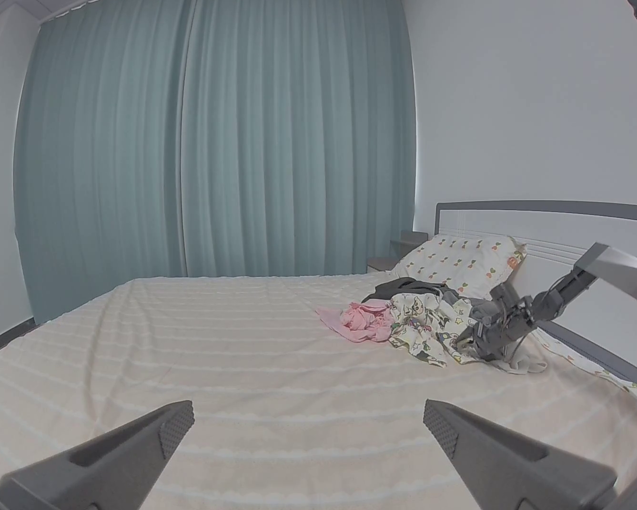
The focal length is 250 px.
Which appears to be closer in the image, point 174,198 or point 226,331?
point 226,331

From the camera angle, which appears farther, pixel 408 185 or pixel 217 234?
pixel 408 185

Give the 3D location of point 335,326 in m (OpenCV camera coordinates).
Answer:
(0.055, 0.223, 0.756)

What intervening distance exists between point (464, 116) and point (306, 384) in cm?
156.2

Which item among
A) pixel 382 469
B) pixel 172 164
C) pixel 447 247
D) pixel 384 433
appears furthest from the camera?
pixel 172 164

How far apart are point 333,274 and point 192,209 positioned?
1.08 meters

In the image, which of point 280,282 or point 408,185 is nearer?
point 280,282

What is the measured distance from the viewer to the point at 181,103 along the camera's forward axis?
1.41 metres

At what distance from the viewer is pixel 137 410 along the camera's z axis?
34.1 cm

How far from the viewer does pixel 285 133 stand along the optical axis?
157.3cm

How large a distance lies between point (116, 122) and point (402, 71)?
214.0 centimetres

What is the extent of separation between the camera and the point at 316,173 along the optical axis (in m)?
1.65

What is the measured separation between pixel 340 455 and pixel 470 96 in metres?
1.67

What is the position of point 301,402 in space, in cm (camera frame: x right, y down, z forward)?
(-3.0, 28.0, 42.0)

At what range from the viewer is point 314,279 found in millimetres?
1384

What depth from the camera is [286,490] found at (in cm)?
23.9

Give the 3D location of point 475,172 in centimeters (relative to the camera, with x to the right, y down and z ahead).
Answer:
(83.8, -45.4, 117.7)

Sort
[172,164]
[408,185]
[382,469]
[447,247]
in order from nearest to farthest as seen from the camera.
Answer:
1. [382,469]
2. [447,247]
3. [172,164]
4. [408,185]

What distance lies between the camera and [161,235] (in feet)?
4.93

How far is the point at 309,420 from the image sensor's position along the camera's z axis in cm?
37.5

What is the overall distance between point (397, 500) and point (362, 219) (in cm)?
172.2

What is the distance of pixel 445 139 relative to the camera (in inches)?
55.91

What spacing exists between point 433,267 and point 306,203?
92.8 cm
